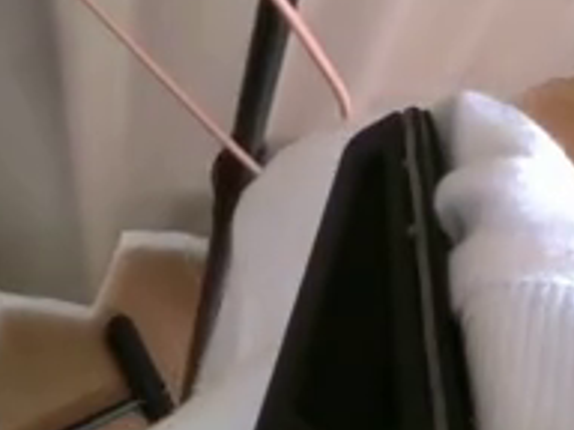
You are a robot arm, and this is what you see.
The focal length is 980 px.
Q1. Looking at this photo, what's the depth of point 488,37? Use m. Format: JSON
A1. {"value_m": 1.36}

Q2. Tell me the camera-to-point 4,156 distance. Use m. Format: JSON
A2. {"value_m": 1.00}

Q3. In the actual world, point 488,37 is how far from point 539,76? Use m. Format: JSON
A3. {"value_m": 0.31}

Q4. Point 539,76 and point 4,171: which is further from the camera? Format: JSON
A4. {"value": "point 539,76"}

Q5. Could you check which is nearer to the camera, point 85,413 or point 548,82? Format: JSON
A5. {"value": "point 85,413"}

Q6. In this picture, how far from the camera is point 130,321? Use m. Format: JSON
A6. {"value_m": 1.38}

